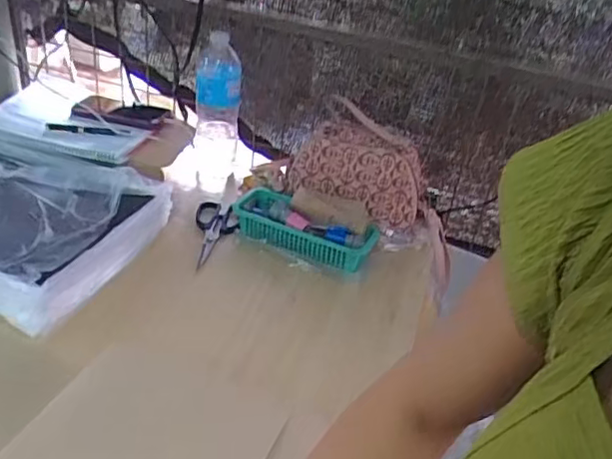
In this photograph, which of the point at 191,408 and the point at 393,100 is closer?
the point at 191,408

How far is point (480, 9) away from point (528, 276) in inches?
36.82

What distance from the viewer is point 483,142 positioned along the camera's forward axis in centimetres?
115.4

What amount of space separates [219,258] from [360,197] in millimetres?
261

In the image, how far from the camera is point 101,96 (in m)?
1.24

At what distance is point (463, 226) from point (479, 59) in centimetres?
31.9

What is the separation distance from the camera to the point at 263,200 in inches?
40.85

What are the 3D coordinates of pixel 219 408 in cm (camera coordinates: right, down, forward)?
(-9.4, 19.4, 66.0)

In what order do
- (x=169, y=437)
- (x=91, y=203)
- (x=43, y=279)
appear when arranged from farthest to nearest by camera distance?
1. (x=91, y=203)
2. (x=43, y=279)
3. (x=169, y=437)

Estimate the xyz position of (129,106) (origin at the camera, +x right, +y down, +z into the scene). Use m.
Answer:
(-0.365, -0.254, 1.257)

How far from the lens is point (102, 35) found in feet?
3.92

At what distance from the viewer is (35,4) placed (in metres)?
1.16

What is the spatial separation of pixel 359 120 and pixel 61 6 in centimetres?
60.9

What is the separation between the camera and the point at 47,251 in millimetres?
807

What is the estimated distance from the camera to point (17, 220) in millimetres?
864

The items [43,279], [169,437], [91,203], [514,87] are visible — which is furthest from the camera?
[514,87]

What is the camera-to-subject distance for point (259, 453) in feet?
1.95

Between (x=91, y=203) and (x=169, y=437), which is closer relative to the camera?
(x=169, y=437)

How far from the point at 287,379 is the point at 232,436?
0.13 metres

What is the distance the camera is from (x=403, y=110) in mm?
1166

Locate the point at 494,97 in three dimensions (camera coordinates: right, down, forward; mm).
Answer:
(346, -242, 1117)

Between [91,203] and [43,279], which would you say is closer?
[43,279]

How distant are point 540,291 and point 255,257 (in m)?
0.70
